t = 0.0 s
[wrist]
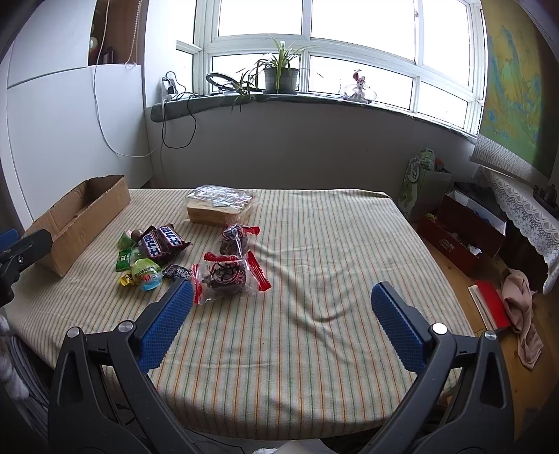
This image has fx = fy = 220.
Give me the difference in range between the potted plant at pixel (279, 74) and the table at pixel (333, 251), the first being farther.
33.8 cm
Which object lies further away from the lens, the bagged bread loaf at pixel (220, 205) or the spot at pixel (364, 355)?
The bagged bread loaf at pixel (220, 205)
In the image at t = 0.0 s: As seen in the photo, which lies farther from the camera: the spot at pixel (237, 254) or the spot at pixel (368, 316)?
The spot at pixel (237, 254)
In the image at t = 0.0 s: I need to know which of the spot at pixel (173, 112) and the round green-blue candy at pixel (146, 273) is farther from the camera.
The spot at pixel (173, 112)
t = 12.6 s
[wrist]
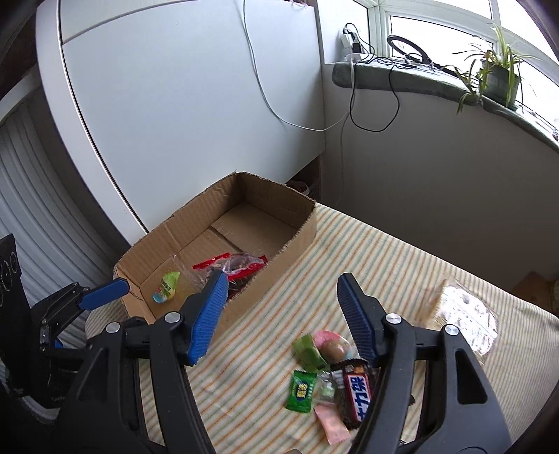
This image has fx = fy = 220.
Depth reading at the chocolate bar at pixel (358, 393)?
14.3 cm
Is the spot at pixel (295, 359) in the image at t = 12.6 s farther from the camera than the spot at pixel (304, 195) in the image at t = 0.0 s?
No
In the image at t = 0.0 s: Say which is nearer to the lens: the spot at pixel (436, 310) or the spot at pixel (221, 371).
The spot at pixel (221, 371)
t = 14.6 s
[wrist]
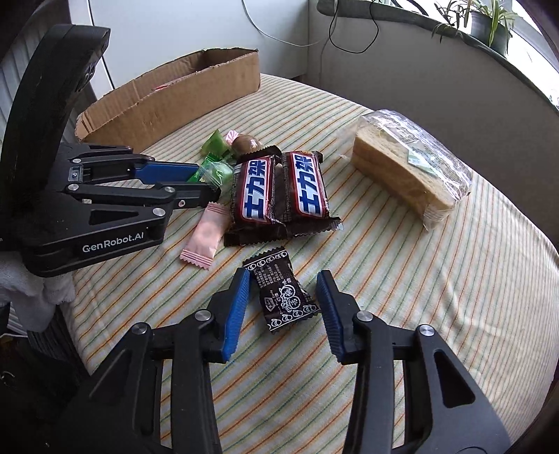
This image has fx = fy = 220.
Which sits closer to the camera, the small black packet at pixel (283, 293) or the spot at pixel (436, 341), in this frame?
The spot at pixel (436, 341)
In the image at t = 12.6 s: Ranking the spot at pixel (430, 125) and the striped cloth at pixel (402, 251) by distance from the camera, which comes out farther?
The spot at pixel (430, 125)
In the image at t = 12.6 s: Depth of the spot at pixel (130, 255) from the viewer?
25.2 cm
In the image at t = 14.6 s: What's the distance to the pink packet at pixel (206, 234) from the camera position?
13.8 cm
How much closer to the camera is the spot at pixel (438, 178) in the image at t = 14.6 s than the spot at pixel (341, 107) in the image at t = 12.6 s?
44.7 cm
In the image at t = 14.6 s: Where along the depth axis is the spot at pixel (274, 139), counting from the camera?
20.5 cm
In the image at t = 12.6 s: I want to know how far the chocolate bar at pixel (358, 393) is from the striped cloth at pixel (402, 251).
19.8 cm
